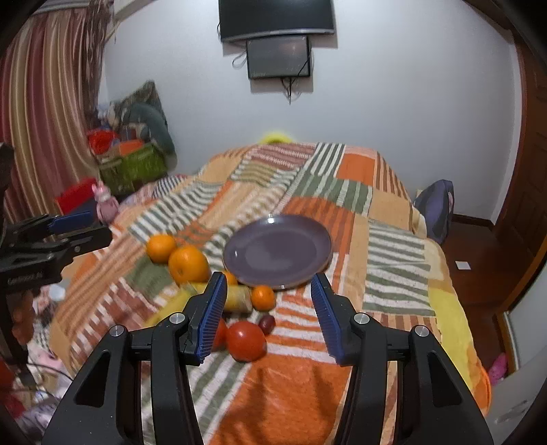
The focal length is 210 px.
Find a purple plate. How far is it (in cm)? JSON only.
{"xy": [278, 252], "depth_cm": 36.7}
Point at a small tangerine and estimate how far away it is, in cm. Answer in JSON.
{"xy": [263, 297], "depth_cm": 26.4}
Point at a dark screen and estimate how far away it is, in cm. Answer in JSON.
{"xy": [279, 56], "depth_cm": 96.4}
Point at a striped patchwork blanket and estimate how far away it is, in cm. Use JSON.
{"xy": [393, 253], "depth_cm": 34.0}
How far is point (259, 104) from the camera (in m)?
1.253
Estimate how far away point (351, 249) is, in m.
0.354
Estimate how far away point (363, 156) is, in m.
0.651
